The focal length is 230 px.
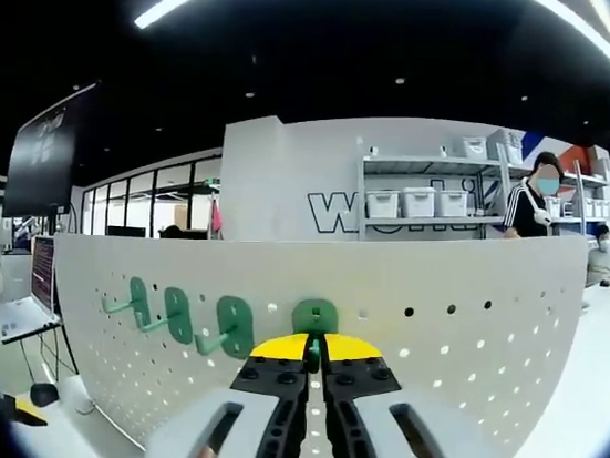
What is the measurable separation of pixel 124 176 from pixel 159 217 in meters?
1.59

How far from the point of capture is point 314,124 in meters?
2.63

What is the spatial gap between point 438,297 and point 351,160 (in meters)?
2.58

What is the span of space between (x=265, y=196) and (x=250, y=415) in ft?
8.67

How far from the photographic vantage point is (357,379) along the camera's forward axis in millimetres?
68

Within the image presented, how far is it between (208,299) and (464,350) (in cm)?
16.6

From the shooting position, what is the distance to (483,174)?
2.01 metres

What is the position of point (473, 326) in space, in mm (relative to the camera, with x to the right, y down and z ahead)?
(98, 58, 103)

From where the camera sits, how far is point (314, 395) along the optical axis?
0.405 ft

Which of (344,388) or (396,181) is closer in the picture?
(344,388)

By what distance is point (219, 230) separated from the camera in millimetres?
2576

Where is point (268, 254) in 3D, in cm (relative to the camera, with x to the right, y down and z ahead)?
(-2.1, 1.4, 13.1)

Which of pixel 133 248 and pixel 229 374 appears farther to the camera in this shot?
pixel 133 248

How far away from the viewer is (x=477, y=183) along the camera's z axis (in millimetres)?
2120

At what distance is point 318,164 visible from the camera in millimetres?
2598

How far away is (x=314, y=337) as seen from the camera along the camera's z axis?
116 millimetres

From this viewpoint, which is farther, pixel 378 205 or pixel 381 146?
pixel 381 146

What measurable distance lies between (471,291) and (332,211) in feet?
8.12

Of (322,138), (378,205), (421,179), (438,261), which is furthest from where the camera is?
(322,138)

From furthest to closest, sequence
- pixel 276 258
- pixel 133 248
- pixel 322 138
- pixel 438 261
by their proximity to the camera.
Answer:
pixel 322 138 > pixel 133 248 > pixel 276 258 > pixel 438 261

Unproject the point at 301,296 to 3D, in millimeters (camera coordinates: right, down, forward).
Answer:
(-2, 37, 126)

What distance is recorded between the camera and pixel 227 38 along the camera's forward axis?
1577mm

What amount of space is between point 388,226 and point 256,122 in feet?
6.62
